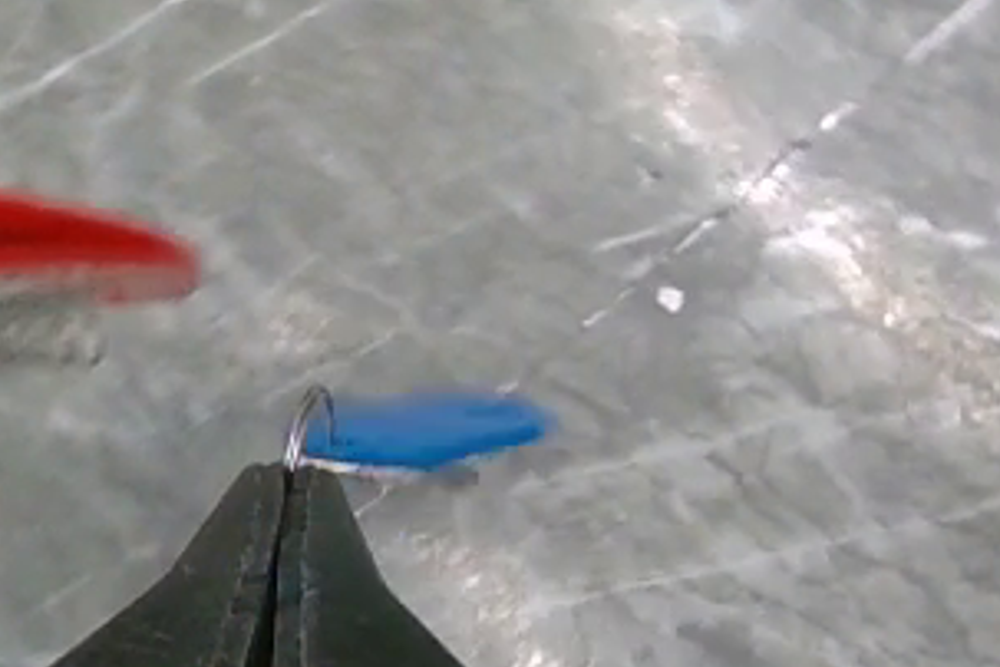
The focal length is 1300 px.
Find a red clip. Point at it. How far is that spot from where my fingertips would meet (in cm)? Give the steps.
Where the fingertips would meet: pixel (284, 495), depth ≈ 14.9 cm
Red clip: pixel (24, 239), depth ≈ 20.7 cm
Forward = object depth - fingertip depth = 20.7 - 14.9 = 5.8 cm
Right of the fingertips ≈ -4.3 cm
Down from the fingertips ≈ -3.3 cm
Straight-line distance = sqrt(forward^2 + right^2 + down^2) = sqrt(5.8^2 + (-4.3)^2 + (-3.3)^2) = 7.9 cm
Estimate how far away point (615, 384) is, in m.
0.314
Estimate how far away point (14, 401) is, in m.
0.403
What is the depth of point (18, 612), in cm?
38.6
